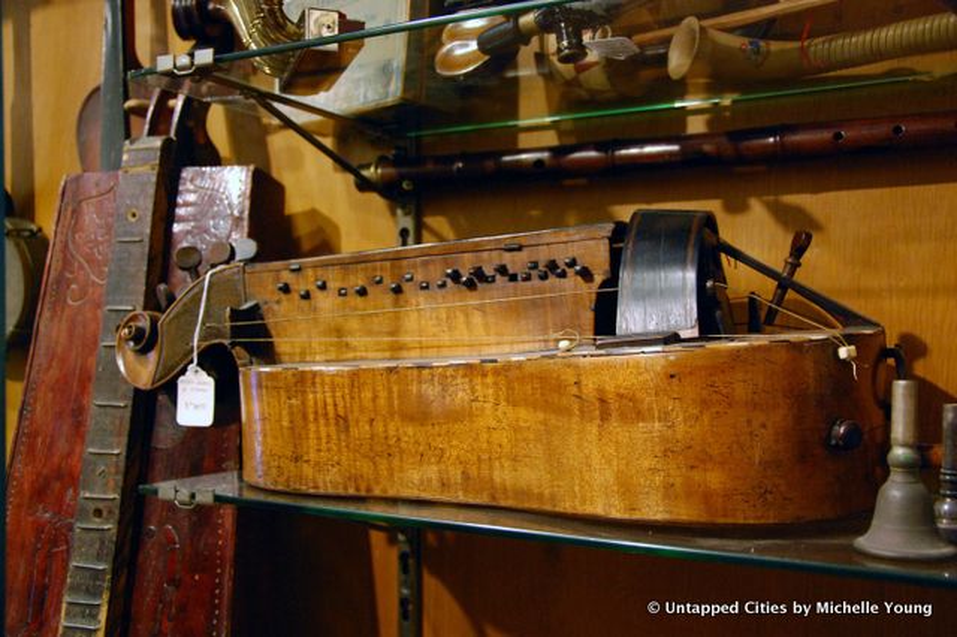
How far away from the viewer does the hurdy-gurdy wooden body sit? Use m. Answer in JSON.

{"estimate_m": 1.05}

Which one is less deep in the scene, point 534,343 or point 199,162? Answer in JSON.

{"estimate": "point 534,343"}

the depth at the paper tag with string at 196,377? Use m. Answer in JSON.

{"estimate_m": 1.28}

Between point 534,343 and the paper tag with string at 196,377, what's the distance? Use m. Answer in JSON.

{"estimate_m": 0.33}

